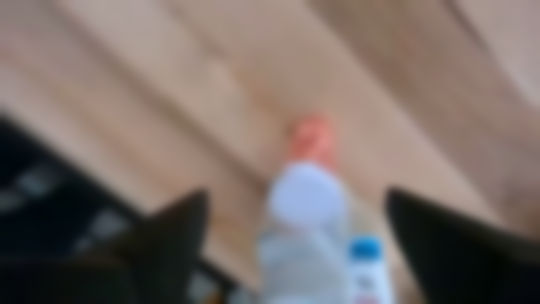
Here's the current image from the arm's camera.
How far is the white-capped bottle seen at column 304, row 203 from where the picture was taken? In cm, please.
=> 10.3 cm.
